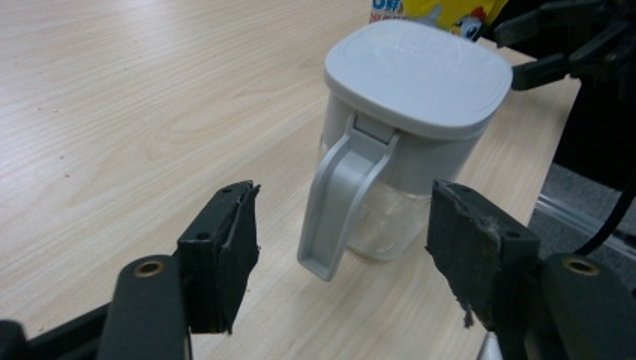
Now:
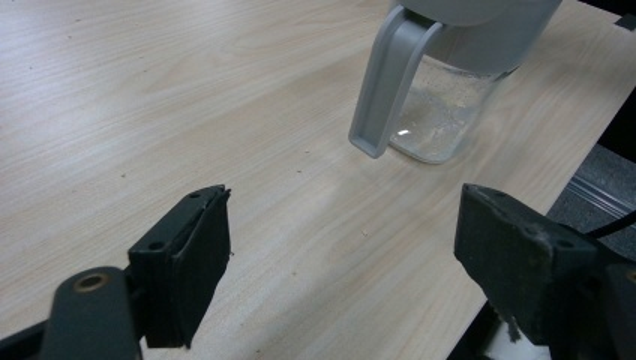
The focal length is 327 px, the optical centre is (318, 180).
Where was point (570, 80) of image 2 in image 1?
[505, 137]
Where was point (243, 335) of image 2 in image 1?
out of view
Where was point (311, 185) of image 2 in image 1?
[262, 306]
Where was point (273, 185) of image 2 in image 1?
hidden
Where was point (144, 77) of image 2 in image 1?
[66, 184]
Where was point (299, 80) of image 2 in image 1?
[243, 168]
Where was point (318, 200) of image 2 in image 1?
[271, 325]
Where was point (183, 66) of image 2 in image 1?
[112, 164]
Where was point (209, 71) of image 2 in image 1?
[142, 168]
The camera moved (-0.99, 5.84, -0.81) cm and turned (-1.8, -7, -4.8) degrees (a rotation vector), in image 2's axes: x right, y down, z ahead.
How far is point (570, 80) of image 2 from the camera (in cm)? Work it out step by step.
Same point in image 1: (505, 137)
Lens distortion: small
With the camera's turn undone = (505, 137) rotated by (1.8, 7, 4.8) degrees = (567, 141)
Parallax in y = 141 - 80 = 61 px
Pixels from centre = 141 - 180 = -39 px
Depth = (focal length * move down - pixels from centre * move ahead) / parallax = (327 * 5.84 - (-39) * (-0.81)) / 61 = (1909.68 - 31.59) / 61 = 1878.09 / 61 = 30.8 cm
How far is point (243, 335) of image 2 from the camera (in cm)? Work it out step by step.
Same point in image 1: out of view, so can't triangulate
Estimated depth ~ 13.6 cm
